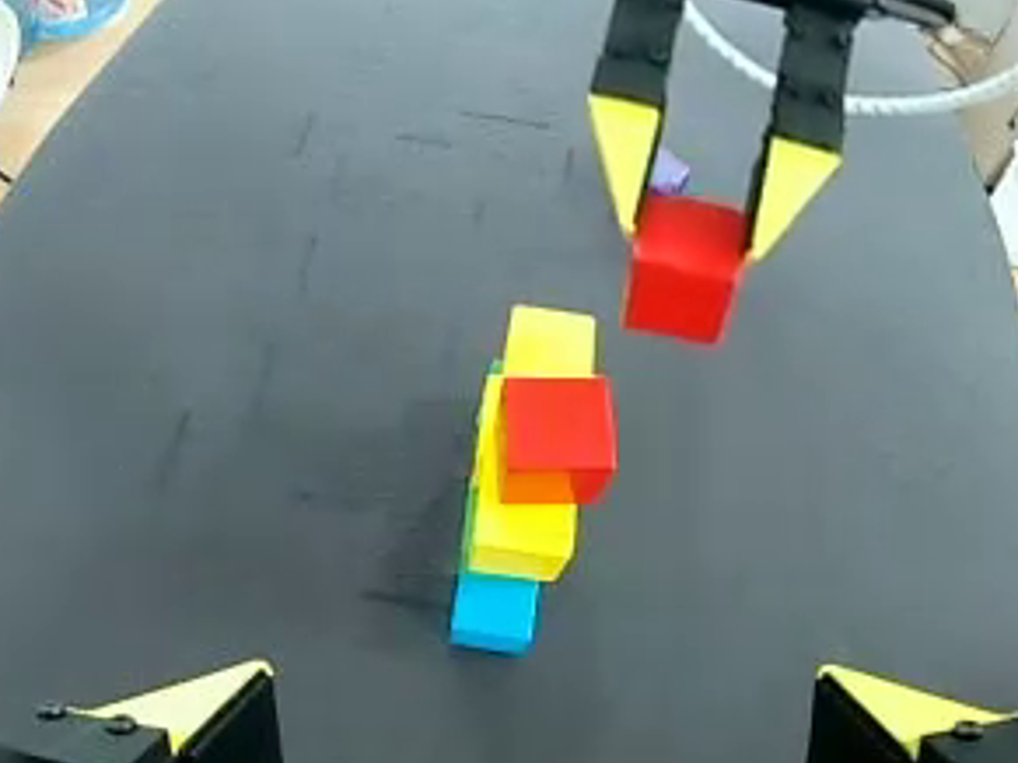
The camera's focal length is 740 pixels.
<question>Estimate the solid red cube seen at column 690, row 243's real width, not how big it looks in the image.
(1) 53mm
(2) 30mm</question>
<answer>(2)</answer>
